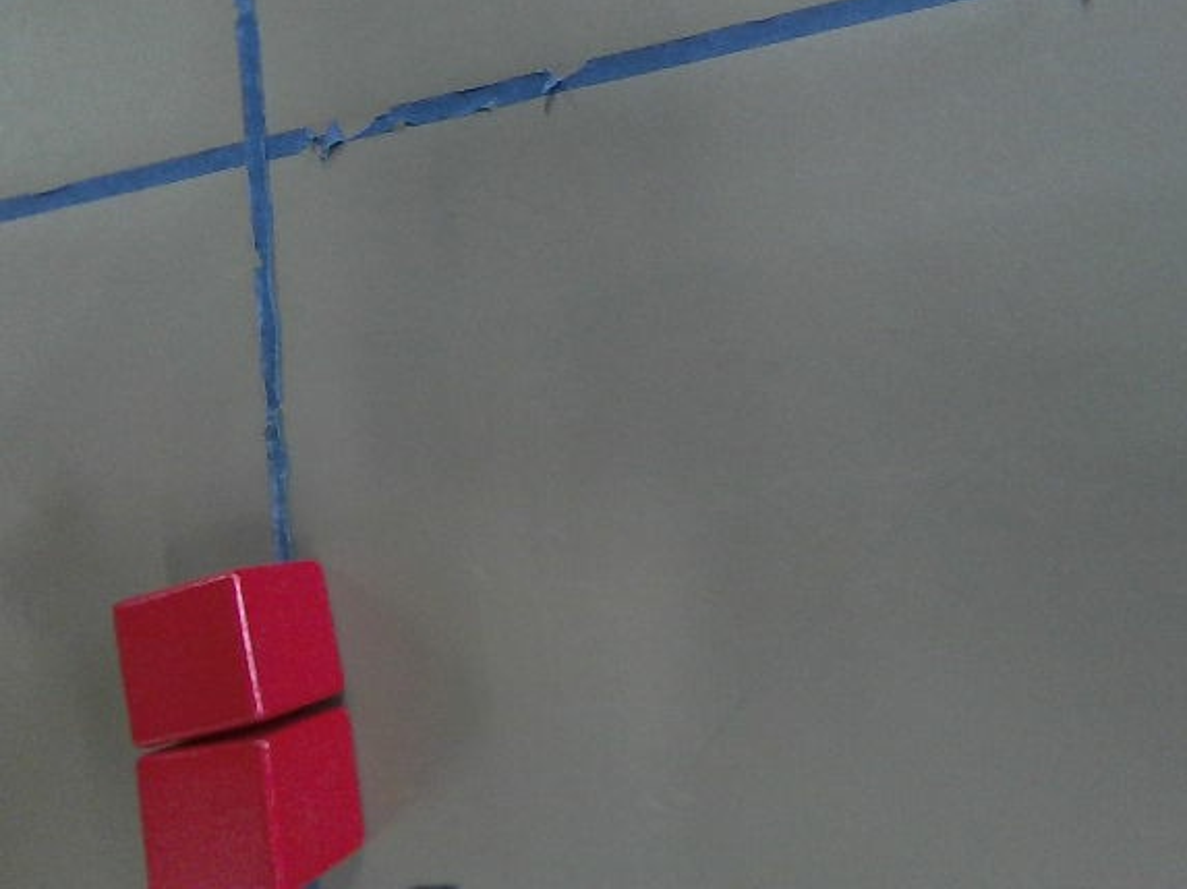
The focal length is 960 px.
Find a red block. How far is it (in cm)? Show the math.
Position in the image: (222, 651)
Edges: (212, 576), (242, 727)
Size in the image = √((242 - 212)² + (727 - 576)²) = 154 px
True size ≈ 4.9 cm
Distance from the camera = focal length × true size / size in the image = 960 × 4.9 / 154 = 30.5 cm
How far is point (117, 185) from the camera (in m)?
0.40
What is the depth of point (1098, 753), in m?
0.29
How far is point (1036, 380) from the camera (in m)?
0.31
